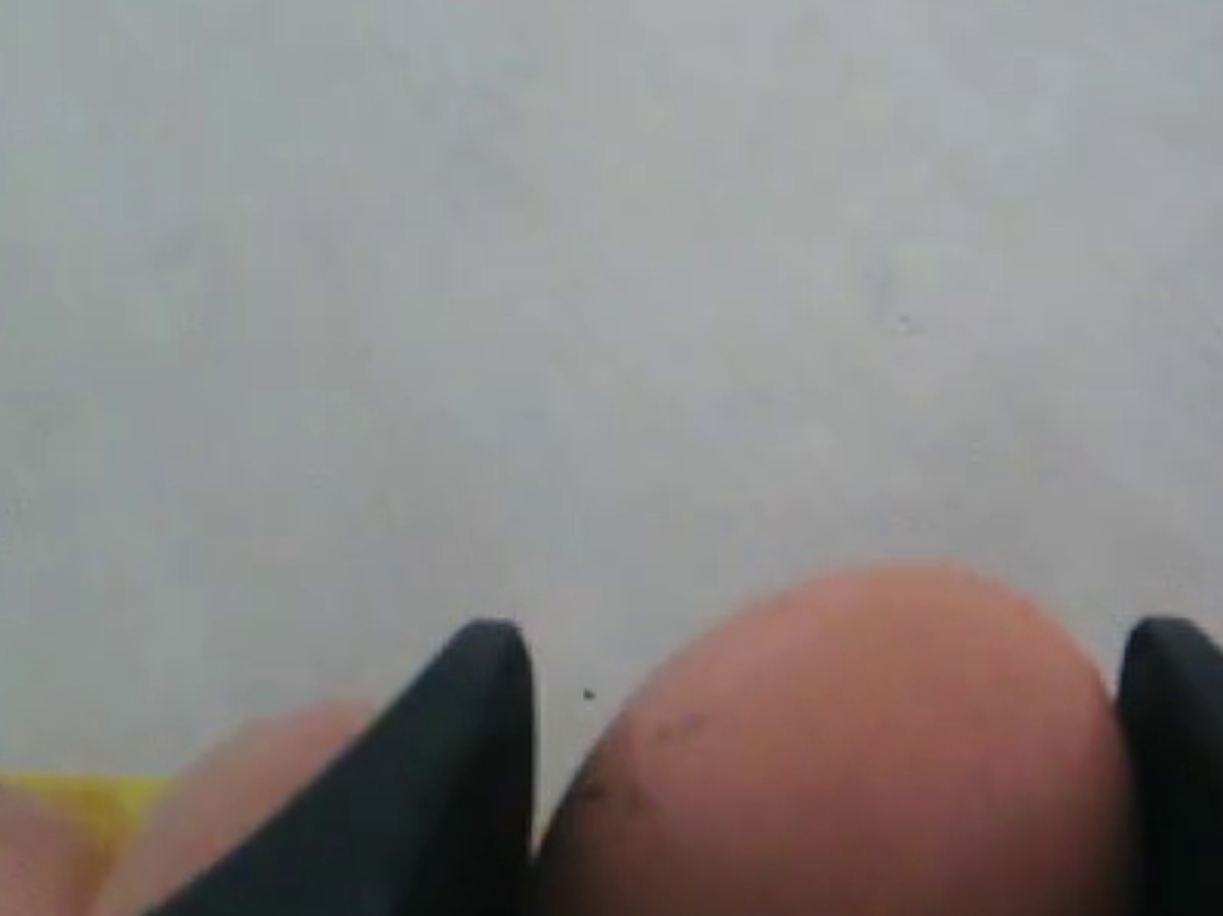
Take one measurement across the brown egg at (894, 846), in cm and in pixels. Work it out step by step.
True size: about 3.8 cm
Edges: (545, 846), (1132, 846)
Size in pixels = 1132 - 545 = 587 px
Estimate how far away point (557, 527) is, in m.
0.24
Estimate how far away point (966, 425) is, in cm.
23.5
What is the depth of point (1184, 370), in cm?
23.1
